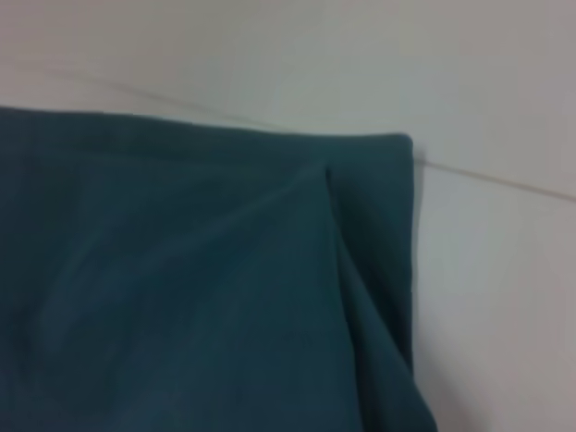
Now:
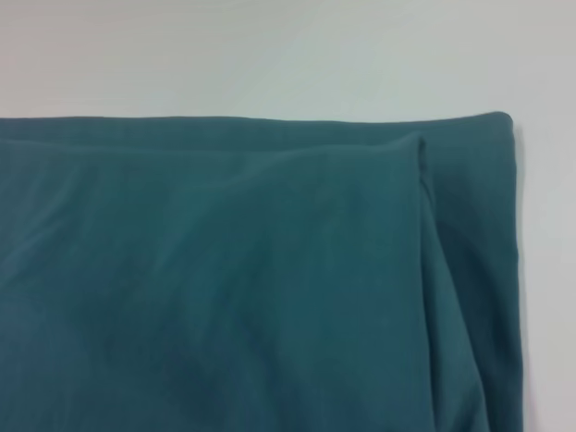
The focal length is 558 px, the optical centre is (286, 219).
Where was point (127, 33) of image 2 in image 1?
out of view
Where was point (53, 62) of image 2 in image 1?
out of view
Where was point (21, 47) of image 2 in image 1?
out of view
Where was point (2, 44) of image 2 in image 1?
out of view
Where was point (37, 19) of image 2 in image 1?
out of view
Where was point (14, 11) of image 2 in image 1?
out of view
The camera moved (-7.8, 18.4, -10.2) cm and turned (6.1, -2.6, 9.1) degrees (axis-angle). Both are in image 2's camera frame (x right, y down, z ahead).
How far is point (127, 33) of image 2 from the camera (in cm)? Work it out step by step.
Same point in image 1: out of view, so can't triangulate
Depth by eye ≈ 46.7 cm
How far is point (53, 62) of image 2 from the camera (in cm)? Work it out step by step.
Same point in image 1: out of view, so can't triangulate
Depth by eye ≈ 46.2 cm
